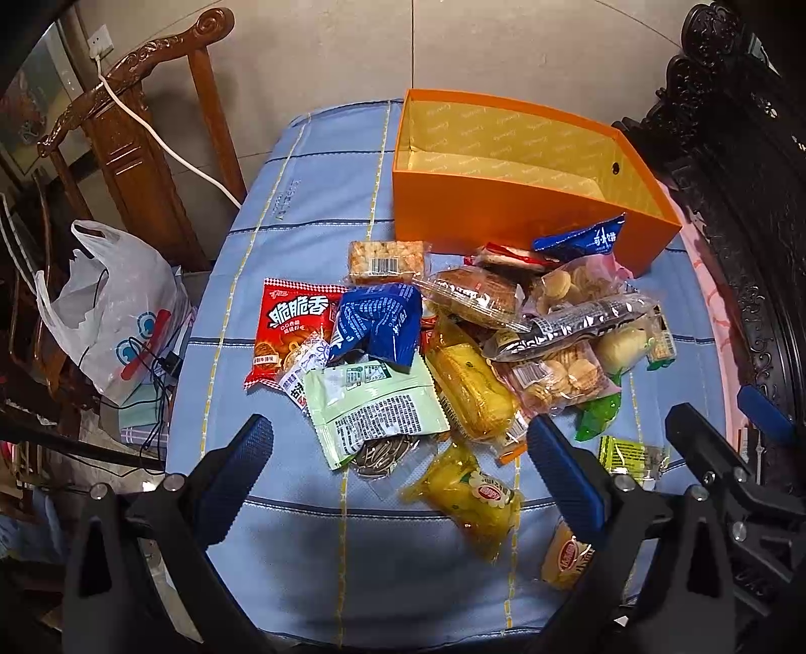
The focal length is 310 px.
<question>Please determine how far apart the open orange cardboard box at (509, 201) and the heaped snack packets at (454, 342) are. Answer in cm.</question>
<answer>14.2cm</answer>
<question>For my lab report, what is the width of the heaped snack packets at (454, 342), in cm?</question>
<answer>4.1cm</answer>
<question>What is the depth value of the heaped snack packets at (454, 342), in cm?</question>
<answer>24.0cm</answer>
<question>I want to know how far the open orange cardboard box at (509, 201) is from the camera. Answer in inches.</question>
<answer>10.1in</answer>
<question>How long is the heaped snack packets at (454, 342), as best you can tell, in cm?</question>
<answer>10.0cm</answer>
